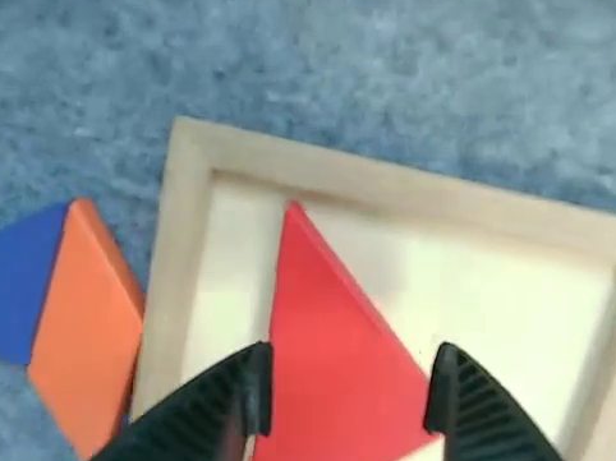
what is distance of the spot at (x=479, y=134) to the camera roughly 13.2 cm
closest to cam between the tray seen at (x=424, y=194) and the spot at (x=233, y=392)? the spot at (x=233, y=392)
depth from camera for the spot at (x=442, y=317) roughly 13.9 cm
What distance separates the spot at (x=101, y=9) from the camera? roughly 13.5 cm
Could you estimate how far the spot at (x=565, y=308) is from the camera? roughly 13.5 cm
